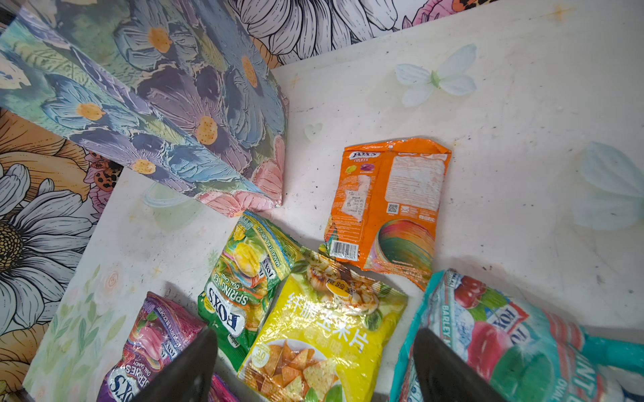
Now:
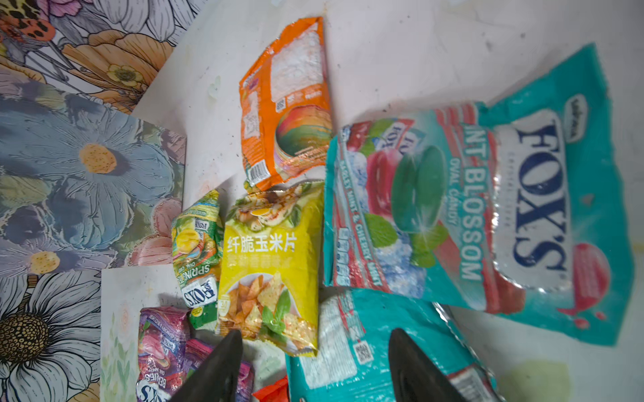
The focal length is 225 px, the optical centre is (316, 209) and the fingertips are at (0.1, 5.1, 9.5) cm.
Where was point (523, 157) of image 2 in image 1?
out of view
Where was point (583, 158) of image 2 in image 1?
out of view
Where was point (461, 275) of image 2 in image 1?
out of view
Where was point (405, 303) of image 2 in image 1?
out of view
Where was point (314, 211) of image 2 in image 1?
[392, 325]
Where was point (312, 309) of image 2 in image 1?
out of view
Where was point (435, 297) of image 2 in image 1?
out of view
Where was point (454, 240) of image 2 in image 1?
out of view
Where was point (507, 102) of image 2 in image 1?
[607, 343]
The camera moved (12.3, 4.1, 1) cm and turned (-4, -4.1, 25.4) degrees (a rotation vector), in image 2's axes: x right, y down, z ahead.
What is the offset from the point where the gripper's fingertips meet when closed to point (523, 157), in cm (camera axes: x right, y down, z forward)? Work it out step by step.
In image 1: out of view, so can't triangulate
Estimated depth ≈ 12.0 cm
Right of the camera ≈ 11.1 cm
Down from the camera ≈ -2.6 cm
Offset = (right, down, depth) − fingertips = (11.1, -2.6, 12.0) − (0.1, 5.1, 9.5) = (11.0, -7.7, 2.5) cm
Is that point where the fingertips would close? no
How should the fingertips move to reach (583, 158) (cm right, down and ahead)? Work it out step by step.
In image 1: out of view, so can't triangulate
Estimated depth ≈ 11.5 cm
Right of the camera = (x − centre x) × depth ÷ focal length = (583 − 316) × 11.5 ÷ 225 = 13.6 cm
Down from the camera = (y − centre y) × depth ÷ focal length = (158 − 209) × 11.5 ÷ 225 = -2.6 cm
Offset = (right, down, depth) − fingertips = (13.6, -2.6, 11.5) − (0.1, 5.1, 9.5) = (13.5, -7.7, 2.0) cm
Is that point where the fingertips would close? no
